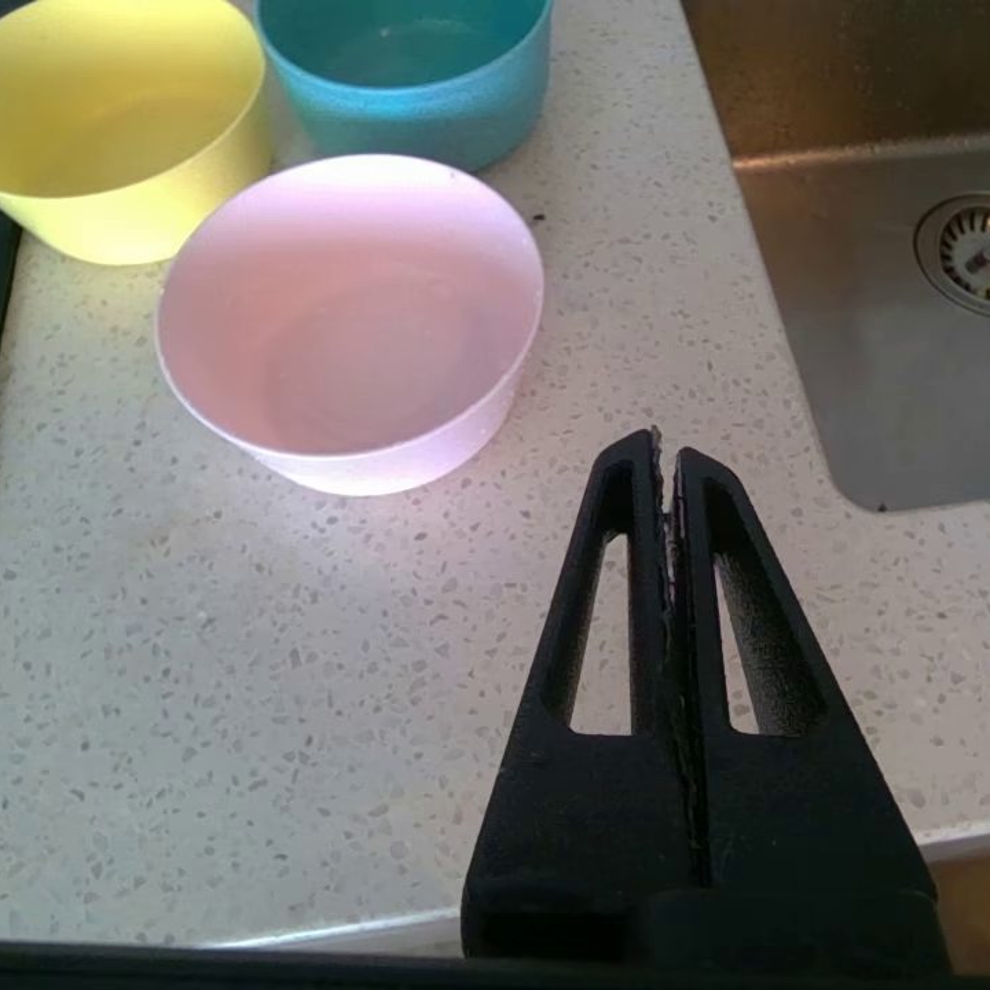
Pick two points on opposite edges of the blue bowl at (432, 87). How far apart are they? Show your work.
Real size ~ 9.9 cm
Endpoints: (281, 87), (547, 87)
Apparent size = 547 - 281 = 266 px
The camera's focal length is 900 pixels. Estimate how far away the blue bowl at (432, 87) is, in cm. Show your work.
Distance from the camera = focal length * real size / apparent size = 900 * 9.9 / 266 = 33.5 cm
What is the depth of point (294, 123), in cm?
36.3
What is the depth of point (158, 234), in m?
0.330
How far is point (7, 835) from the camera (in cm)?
24.9
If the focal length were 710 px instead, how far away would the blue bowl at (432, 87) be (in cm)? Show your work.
Distance from the camera = focal length * real size / apparent size = 710 * 9.9 / 266 = 26.4 cm
